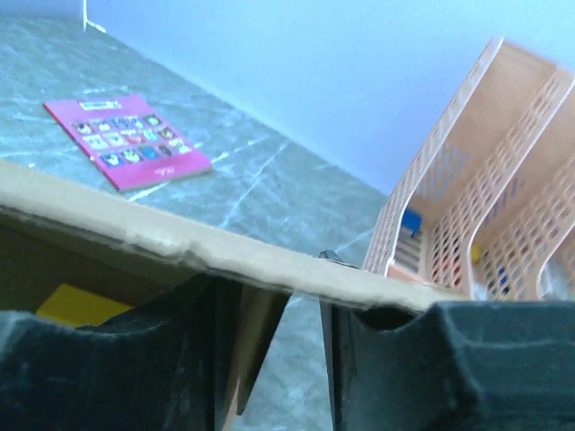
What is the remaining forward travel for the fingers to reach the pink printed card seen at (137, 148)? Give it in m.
around 0.26 m
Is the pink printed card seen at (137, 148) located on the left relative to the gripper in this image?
yep
